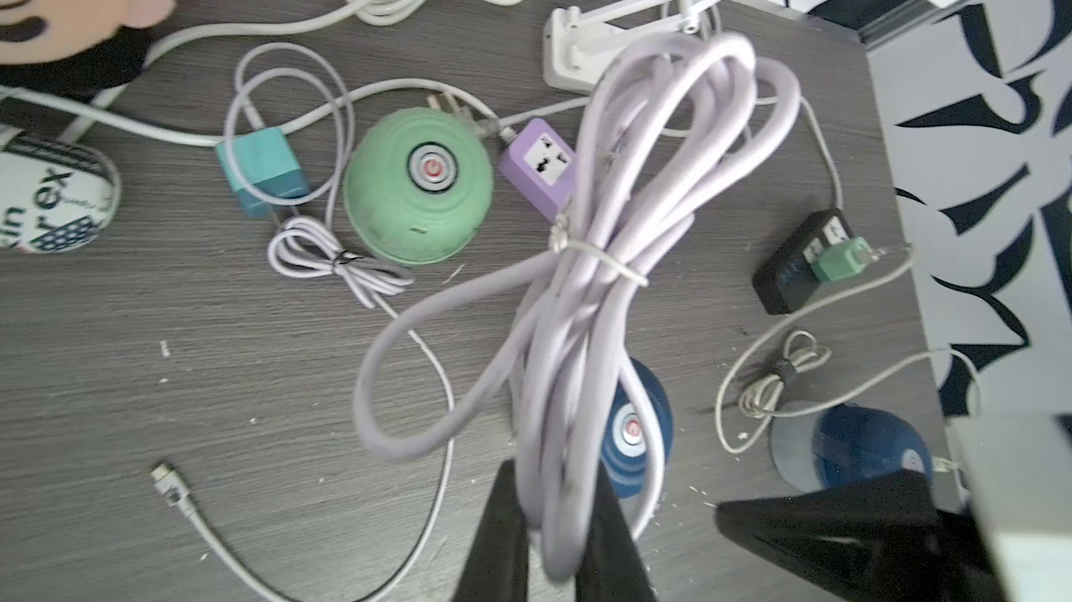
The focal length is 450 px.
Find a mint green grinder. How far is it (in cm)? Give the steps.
Pixel: (418, 171)
Edge pixels: (393, 261), (443, 112)
Apparent size = √((443 − 393)² + (261 − 112)²) = 157 px
Actual size ≈ 8.6 cm
Depth = focal length × actual size / apparent size = 450 × 8.6 / 157 = 24.6 cm
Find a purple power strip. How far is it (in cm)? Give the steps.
Pixel: (538, 162)
Edge pixels: (520, 191), (568, 145)
Apparent size = √((568 − 520)² + (191 − 145)²) = 66 px
Actual size ≈ 5.7 cm
Depth = focal length × actual size / apparent size = 450 × 5.7 / 66 = 38.9 cm
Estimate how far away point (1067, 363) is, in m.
0.563
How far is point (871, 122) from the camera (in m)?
0.689
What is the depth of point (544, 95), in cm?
43.4
